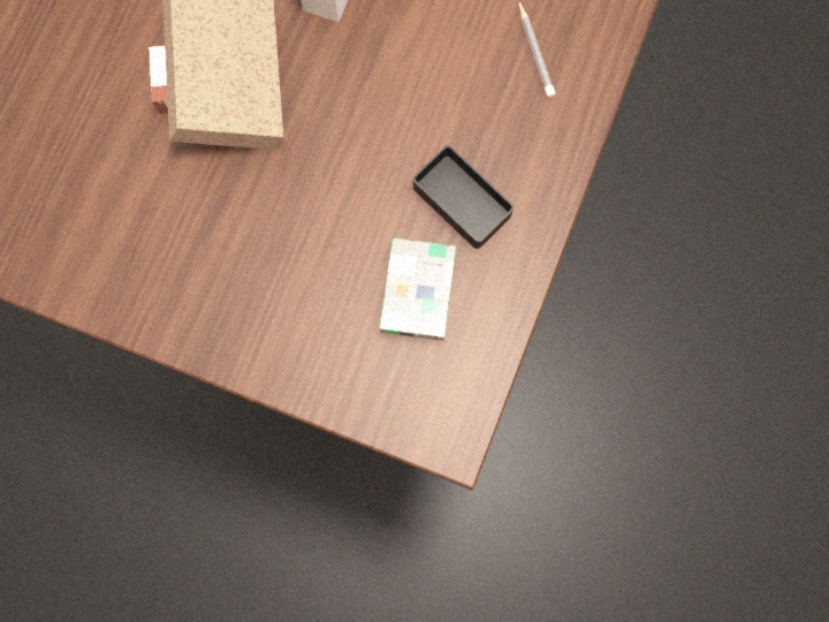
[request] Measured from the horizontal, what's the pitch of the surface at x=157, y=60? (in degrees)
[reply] 0°.
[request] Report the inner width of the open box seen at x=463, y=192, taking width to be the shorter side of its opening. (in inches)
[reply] 1.7 inches.
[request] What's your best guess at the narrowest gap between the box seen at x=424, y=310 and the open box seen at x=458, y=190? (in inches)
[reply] 0.6 inches.
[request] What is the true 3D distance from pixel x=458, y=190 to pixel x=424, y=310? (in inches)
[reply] 4.8 inches.
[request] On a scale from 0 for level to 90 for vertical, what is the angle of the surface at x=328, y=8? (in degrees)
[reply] 90°.
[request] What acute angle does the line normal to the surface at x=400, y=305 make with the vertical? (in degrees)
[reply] 0°.
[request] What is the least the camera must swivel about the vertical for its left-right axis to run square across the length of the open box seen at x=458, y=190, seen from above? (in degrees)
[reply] 45°.
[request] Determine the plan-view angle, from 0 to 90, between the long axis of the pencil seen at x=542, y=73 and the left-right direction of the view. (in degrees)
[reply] 74°.
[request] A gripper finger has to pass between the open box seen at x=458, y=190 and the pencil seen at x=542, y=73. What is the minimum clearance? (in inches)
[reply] 4.1 inches.
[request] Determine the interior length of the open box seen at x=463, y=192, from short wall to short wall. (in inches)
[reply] 3.2 inches.
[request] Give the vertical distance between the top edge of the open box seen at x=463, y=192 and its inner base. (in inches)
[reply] 0.9 inches.
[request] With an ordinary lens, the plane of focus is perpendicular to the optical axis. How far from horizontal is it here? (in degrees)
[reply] 11°.
